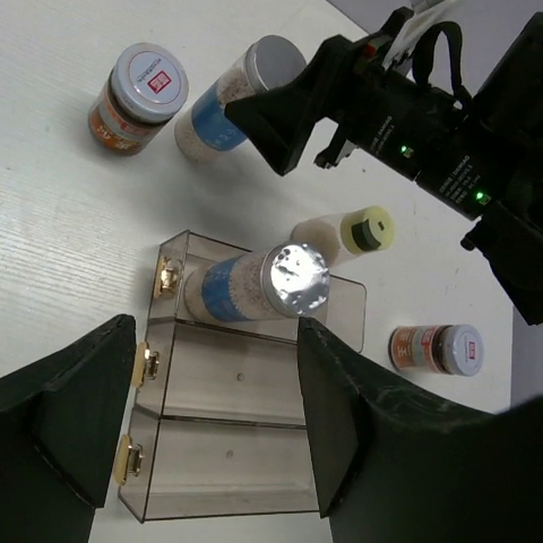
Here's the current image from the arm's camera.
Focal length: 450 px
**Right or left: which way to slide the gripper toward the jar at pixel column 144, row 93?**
left

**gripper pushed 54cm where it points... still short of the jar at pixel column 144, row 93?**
no

